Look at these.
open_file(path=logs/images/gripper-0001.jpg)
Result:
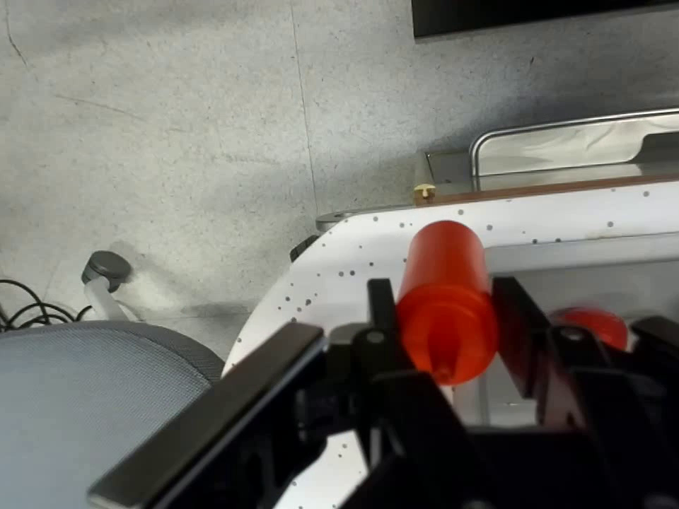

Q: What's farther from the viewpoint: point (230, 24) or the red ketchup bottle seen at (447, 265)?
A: point (230, 24)
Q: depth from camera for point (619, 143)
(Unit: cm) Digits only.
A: 37.2
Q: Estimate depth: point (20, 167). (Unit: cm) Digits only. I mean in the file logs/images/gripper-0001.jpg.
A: 95.0
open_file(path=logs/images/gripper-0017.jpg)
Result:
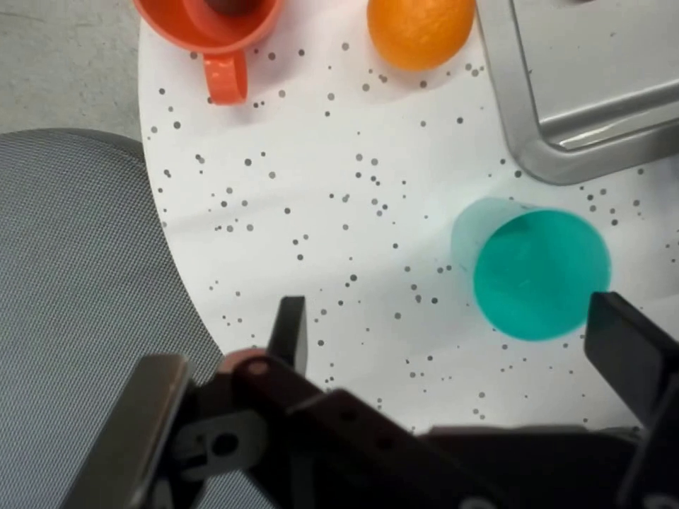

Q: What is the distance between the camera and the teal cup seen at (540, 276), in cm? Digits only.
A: 18.9
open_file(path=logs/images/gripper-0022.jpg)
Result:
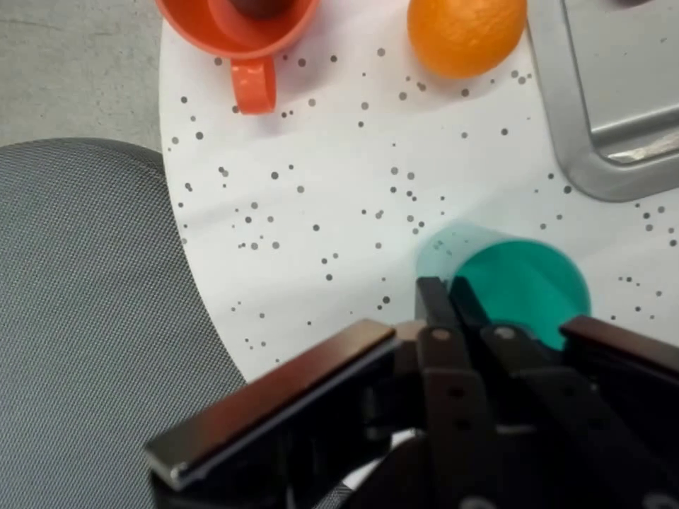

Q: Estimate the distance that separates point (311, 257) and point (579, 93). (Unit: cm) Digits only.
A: 13.1
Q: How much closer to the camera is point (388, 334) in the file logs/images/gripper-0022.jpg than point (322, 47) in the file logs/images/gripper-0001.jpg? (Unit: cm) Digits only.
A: 69.7
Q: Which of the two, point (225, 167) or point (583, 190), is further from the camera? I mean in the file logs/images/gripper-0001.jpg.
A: point (225, 167)
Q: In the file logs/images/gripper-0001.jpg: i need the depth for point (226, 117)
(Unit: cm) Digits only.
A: 86.8
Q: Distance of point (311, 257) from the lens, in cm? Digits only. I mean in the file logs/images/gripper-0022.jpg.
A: 23.3
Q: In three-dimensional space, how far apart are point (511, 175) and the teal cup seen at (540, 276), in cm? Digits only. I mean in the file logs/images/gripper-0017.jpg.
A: 6.7
